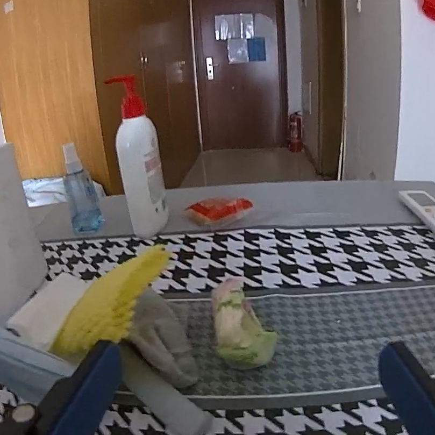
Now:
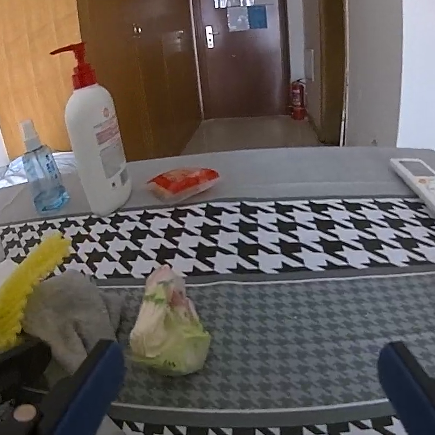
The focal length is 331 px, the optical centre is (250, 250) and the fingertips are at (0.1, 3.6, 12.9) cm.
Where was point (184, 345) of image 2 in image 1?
[260, 342]
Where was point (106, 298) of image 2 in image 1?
[175, 308]
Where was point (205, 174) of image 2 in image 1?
[241, 203]
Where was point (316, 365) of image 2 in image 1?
[361, 356]
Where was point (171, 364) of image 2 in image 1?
[255, 356]
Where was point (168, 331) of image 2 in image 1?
[245, 331]
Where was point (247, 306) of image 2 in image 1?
[298, 314]
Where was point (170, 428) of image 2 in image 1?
[250, 412]
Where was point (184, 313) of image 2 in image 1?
[250, 319]
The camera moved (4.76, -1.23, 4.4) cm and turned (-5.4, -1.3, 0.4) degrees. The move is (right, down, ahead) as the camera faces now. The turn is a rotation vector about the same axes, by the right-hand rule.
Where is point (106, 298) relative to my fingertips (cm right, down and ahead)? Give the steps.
In image 1: (175, 308)
Lens distortion: too large to triangulate
Depth by eye ≈ 23.0 cm
Right of the camera ≈ -10.8 cm
Down from the camera ≈ 3.6 cm
From the fingertips = (right, down, depth) - fingertips = (-10.8, 3.6, 23.0) - (0.1, 3.6, 12.9) = (-10.9, 0.0, 10.1) cm
Would the fingertips close on that exact spot? no
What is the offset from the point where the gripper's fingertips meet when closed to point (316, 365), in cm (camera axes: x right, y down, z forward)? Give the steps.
In image 1: (361, 356)
Lens distortion: too large to triangulate
Depth by eye ≈ 18.3 cm
Right of the camera ≈ 3.9 cm
Down from the camera ≈ 6.8 cm
From the fingertips = (right, down, depth) - fingertips = (3.9, 6.8, 18.3) - (0.1, 3.6, 12.9) = (3.8, 3.2, 5.4) cm
Would the fingertips close on that exact spot? no
